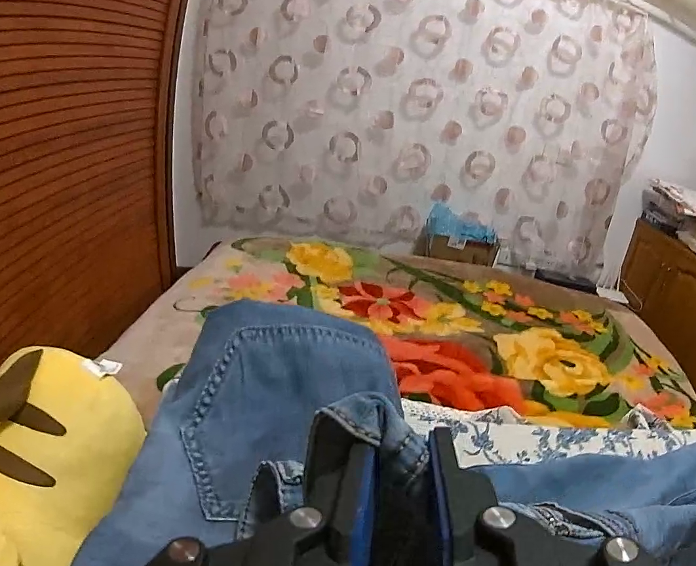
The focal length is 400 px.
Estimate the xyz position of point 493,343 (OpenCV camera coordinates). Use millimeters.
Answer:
(350, 144, 922)

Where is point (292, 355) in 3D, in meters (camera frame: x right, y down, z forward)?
(-0.036, 0.046, 0.254)

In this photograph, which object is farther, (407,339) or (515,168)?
(515,168)

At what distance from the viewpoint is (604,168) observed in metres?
1.677

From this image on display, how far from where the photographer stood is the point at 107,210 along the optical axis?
0.769 m

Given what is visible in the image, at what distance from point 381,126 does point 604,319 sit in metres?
1.272

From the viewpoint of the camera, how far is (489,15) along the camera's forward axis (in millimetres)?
1502

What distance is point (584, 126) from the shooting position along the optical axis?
162.8 centimetres

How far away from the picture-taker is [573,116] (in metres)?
1.625

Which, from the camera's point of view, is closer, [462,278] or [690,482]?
[690,482]

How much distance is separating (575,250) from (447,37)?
1.264 m

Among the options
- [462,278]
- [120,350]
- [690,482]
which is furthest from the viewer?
[462,278]

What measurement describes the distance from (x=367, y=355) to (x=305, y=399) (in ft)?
0.176

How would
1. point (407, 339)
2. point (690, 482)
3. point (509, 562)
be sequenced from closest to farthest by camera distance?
1. point (509, 562)
2. point (690, 482)
3. point (407, 339)

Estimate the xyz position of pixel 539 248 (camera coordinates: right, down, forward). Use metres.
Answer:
(0.976, -0.197, 1.911)

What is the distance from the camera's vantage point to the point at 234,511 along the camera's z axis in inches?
6.39

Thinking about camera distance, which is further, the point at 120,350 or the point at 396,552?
the point at 120,350

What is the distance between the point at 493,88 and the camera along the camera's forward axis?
1.656 metres

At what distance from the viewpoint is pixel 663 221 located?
1597 millimetres

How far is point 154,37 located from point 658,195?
7.339ft

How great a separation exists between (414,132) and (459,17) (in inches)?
24.49

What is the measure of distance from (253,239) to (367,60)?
40.91 inches

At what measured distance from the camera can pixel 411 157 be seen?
183.4 centimetres
